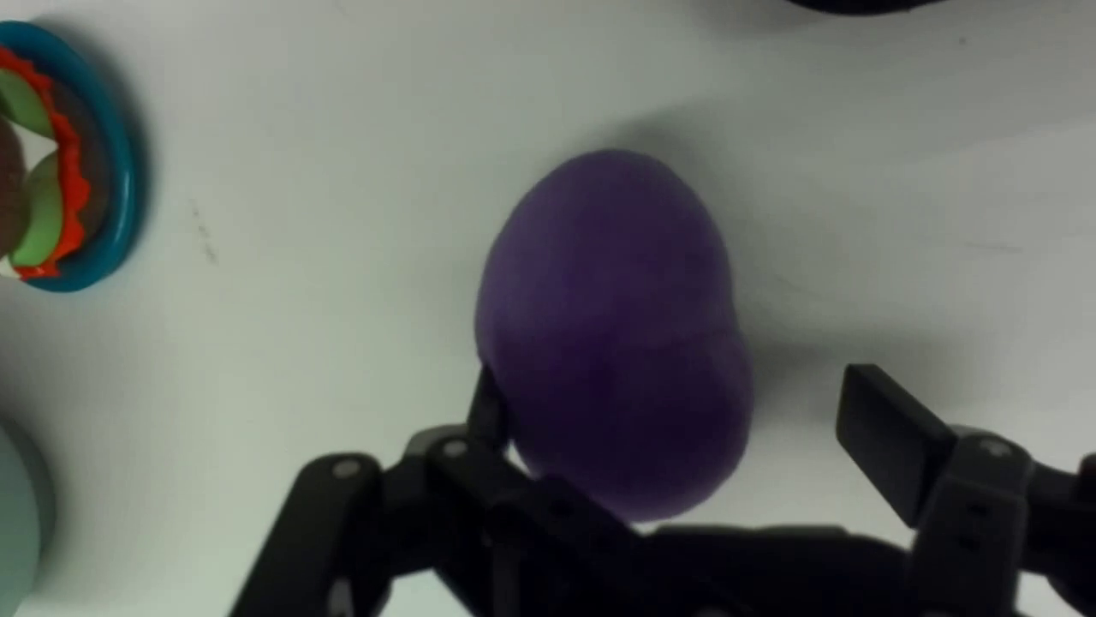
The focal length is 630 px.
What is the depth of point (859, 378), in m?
0.15
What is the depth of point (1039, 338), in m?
0.15
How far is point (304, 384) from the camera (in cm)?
22.2
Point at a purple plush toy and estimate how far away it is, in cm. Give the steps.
Position in the image: (610, 344)
Edges: (572, 159), (648, 520)
Apparent size = sqrt((648 - 572)^2 + (520 - 159)^2) = 369 px
Actual size: about 8.5 cm
Depth = focal length * actual size / apparent size = 630 * 8.5 / 369 = 14.5 cm
